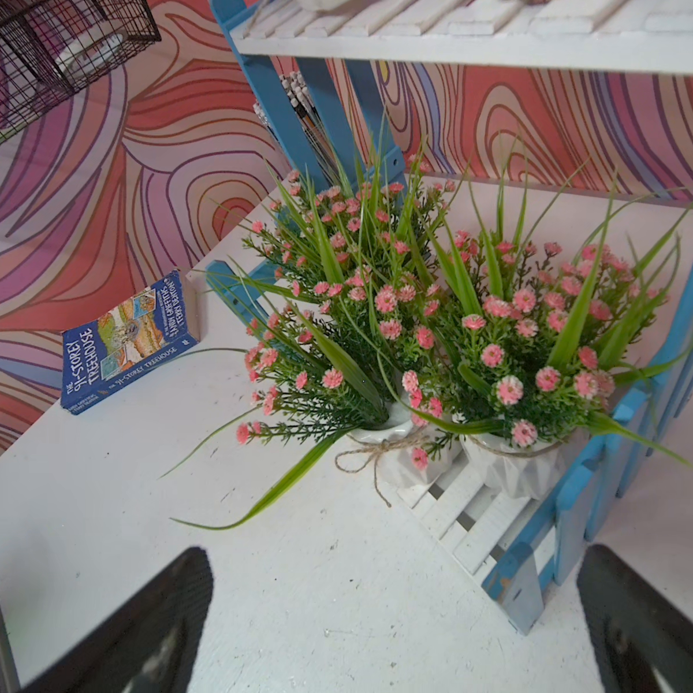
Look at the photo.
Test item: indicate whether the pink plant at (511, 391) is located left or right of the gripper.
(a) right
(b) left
a
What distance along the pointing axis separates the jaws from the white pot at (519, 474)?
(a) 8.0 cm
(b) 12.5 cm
b
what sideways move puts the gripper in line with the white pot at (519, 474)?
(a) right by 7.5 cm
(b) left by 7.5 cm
a
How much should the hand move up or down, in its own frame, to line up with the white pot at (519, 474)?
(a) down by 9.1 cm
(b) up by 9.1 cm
a
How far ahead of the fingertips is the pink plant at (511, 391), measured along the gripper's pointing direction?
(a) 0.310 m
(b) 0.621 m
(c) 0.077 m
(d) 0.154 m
c
